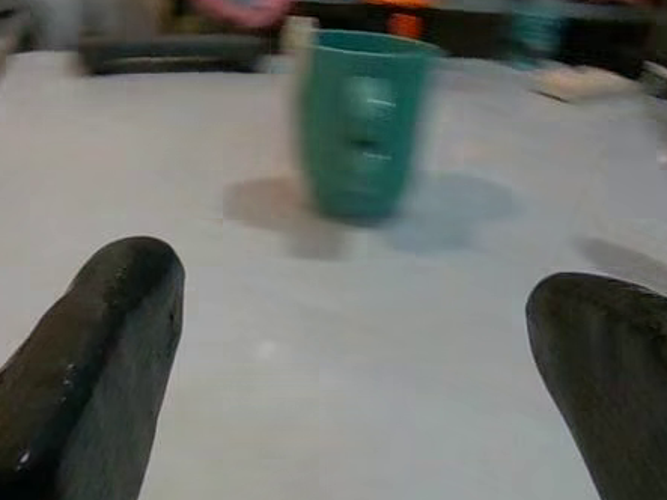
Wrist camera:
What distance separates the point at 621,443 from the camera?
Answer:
0.079 metres
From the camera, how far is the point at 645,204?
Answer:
0.425 metres
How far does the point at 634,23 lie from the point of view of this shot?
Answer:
0.908 metres
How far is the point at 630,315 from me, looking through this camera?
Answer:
0.078 metres
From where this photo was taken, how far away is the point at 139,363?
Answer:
0.078 metres
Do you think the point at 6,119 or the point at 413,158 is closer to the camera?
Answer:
the point at 413,158
